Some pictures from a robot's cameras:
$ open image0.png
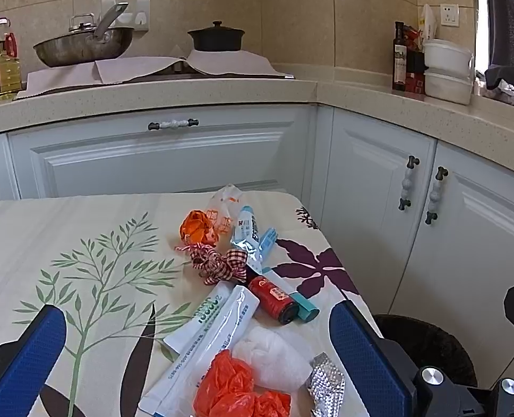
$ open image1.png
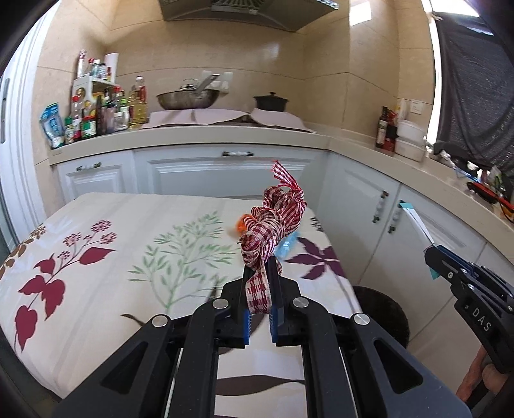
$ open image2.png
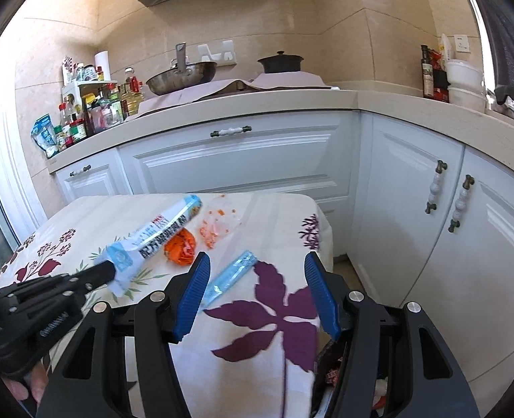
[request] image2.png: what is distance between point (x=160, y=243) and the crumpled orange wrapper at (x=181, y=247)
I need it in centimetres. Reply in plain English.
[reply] ~4.5 cm
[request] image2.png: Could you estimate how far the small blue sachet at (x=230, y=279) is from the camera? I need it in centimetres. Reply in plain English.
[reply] 20.0 cm or so.
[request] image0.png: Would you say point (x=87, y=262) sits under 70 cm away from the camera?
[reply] yes
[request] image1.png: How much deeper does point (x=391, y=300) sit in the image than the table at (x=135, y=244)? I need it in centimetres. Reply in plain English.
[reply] 12.9 cm behind.
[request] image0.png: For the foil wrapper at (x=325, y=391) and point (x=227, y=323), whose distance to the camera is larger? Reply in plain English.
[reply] Point (x=227, y=323) is further away.
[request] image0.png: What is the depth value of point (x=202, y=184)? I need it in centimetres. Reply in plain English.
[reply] 82.0 cm or so.
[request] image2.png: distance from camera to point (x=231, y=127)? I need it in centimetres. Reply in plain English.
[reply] Its depth is about 55.3 cm.
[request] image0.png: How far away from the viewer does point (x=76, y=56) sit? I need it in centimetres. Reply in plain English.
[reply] 71.8 cm.
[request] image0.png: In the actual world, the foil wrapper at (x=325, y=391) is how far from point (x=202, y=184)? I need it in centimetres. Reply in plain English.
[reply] About 67.2 cm apart.
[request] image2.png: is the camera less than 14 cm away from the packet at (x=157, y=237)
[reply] no
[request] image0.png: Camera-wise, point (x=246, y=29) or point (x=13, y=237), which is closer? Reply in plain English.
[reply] Looks like point (x=13, y=237).
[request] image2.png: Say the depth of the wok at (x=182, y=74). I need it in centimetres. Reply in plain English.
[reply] It's about 60.0 cm away.
